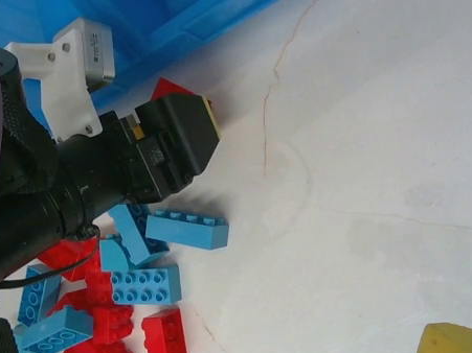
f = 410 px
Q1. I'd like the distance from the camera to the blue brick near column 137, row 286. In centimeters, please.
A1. 36.9 centimeters.

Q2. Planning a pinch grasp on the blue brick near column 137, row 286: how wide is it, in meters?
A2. 0.030 meters.

